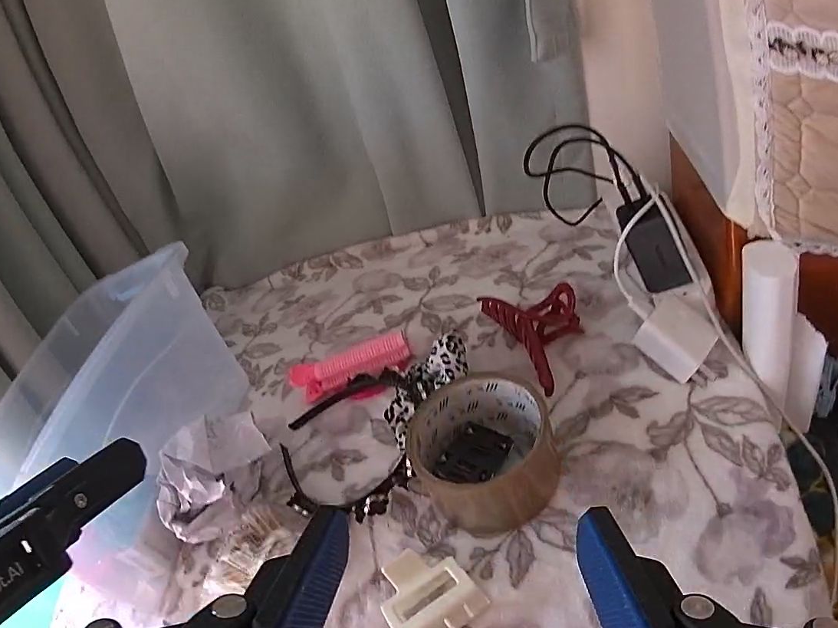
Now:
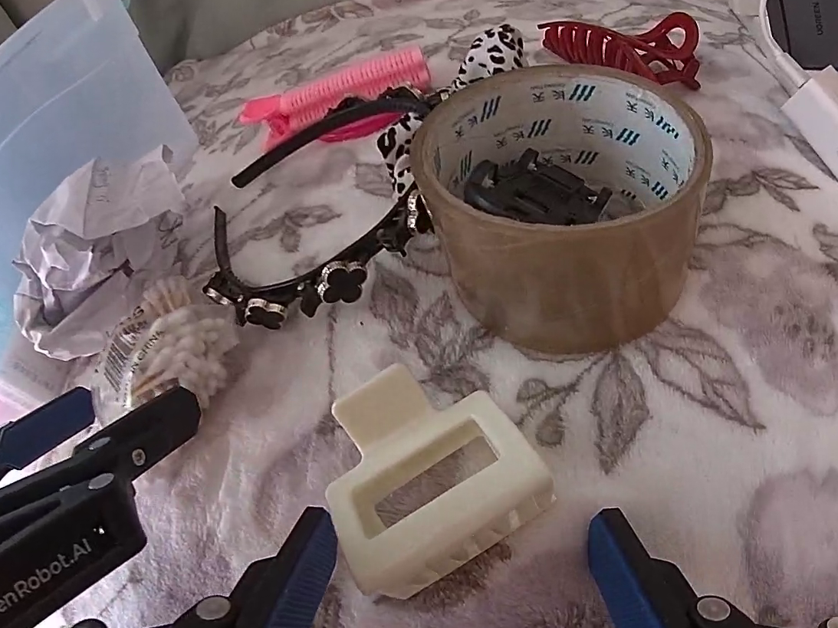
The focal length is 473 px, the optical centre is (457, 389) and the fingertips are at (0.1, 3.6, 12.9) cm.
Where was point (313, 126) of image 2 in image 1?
[339, 392]
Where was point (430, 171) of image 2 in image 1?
[415, 453]
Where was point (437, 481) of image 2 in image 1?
[431, 598]
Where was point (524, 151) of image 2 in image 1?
[465, 422]
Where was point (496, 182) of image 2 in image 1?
[447, 456]
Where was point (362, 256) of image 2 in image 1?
[384, 490]
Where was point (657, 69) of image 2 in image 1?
[548, 331]
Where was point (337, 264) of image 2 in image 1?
[373, 497]
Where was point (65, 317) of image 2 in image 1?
[195, 518]
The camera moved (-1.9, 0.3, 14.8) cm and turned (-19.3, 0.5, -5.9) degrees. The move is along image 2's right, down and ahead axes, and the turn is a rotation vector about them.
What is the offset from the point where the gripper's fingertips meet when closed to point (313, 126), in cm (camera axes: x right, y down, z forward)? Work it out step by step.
Match in image 1: (339, 392)
Lens distortion: too large to triangulate
Estimated depth ≈ 21.0 cm
Right of the camera ≈ -7.5 cm
Down from the camera ≈ -13.7 cm
From the fingertips = (right, down, depth) - fingertips = (-7.5, -13.7, 21.0) - (0.1, 3.6, 12.9) = (-7.6, -17.3, 8.1) cm
Between the fingers? no
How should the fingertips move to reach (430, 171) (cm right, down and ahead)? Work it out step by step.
Match in image 1: (415, 453)
Lens distortion: too large to triangulate
Estimated depth ≈ 11.8 cm
Right of the camera ≈ -0.7 cm
Down from the camera ≈ -5.9 cm
From the fingertips = (right, down, depth) - fingertips = (-0.7, -5.9, 11.8) - (0.1, 3.6, 12.9) = (-0.8, -9.5, -1.1) cm
Between the fingers? no
